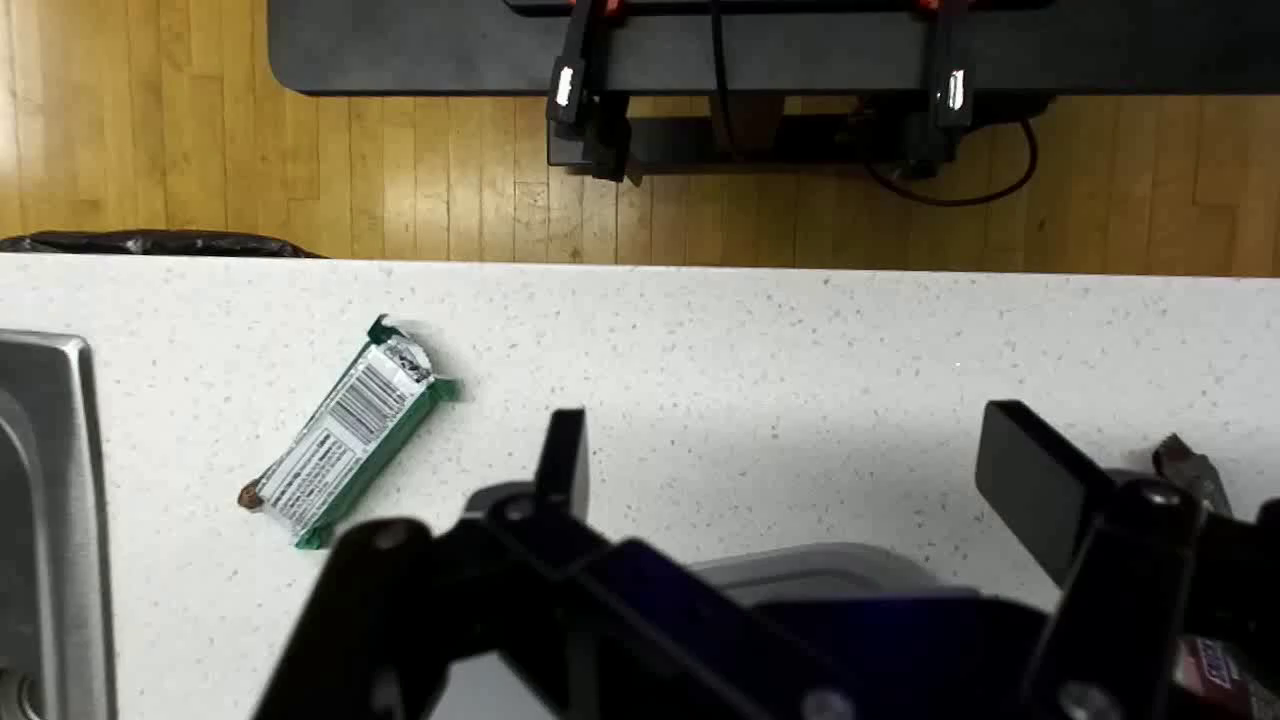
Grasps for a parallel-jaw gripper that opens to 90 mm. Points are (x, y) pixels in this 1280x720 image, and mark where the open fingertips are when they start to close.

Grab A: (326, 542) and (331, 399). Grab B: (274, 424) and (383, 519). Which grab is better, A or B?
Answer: B

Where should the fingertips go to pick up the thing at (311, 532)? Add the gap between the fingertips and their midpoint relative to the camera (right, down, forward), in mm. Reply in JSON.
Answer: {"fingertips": [[310, 401], [398, 482]], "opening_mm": 60, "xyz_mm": [-146, 45, 365]}

